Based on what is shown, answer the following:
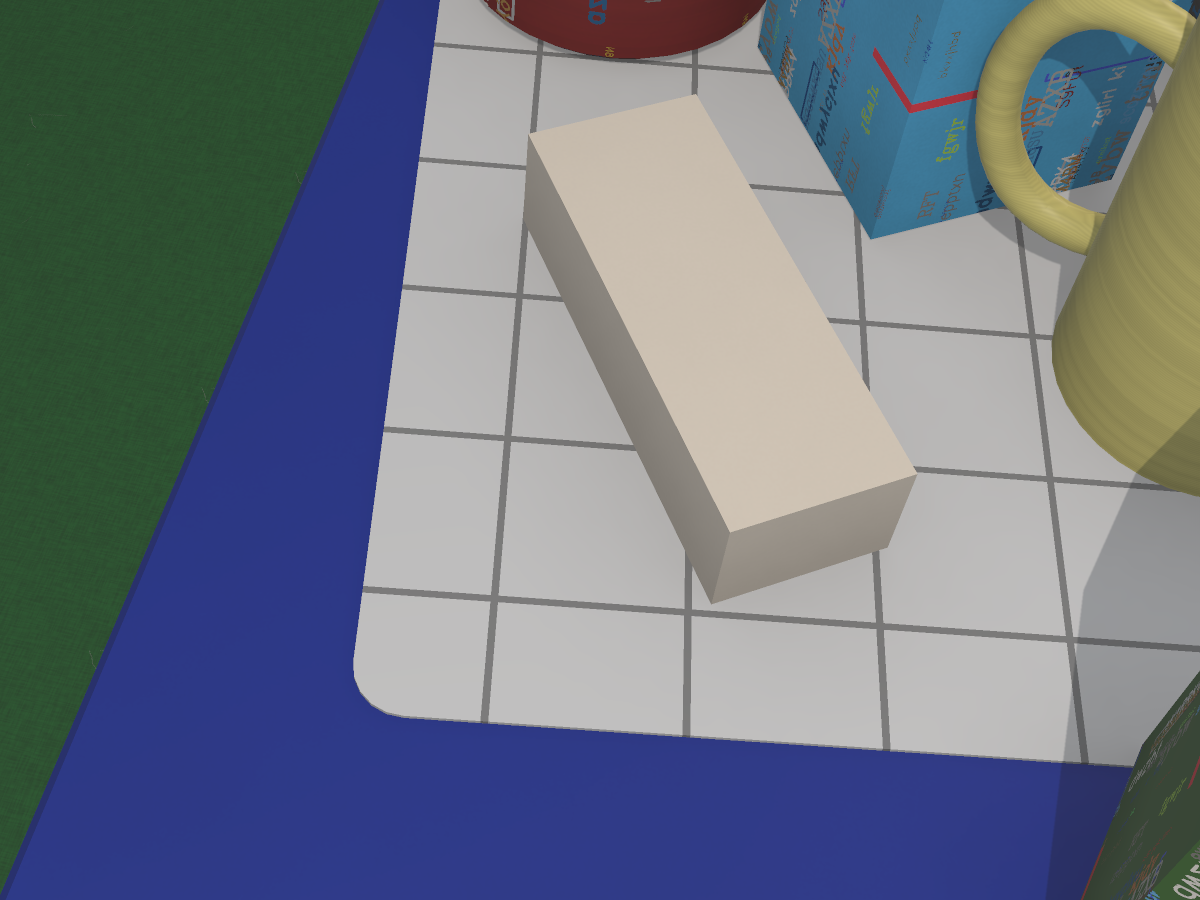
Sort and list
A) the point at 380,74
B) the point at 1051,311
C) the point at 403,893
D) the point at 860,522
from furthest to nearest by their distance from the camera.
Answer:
the point at 380,74, the point at 1051,311, the point at 860,522, the point at 403,893

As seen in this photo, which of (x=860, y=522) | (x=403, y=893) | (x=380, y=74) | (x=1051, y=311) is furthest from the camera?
(x=380, y=74)

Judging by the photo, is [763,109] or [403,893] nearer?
[403,893]

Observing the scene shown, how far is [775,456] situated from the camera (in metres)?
0.35

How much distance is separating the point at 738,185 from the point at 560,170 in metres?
0.04

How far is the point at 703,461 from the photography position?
0.35 meters

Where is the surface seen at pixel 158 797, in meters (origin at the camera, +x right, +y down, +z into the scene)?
(-0.083, 0.066, 0.336)

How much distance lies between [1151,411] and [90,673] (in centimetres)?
93.7

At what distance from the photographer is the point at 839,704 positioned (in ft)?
1.17

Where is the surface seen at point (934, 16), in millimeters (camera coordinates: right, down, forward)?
(70, -90, 369)

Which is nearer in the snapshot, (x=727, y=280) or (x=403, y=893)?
(x=403, y=893)

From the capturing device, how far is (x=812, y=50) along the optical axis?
0.43 meters

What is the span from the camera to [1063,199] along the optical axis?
400 millimetres

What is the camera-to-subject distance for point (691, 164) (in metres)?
0.40

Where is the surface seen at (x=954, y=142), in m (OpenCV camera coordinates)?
(0.081, -0.070, 0.406)

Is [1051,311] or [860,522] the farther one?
[1051,311]

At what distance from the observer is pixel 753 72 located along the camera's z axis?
1.495ft

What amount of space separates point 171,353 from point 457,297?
97.0 centimetres

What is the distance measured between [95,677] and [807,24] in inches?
8.82

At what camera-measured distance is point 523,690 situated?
353 mm

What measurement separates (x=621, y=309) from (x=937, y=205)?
0.10 m

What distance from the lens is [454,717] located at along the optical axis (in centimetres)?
34.9

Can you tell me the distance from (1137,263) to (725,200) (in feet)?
0.29
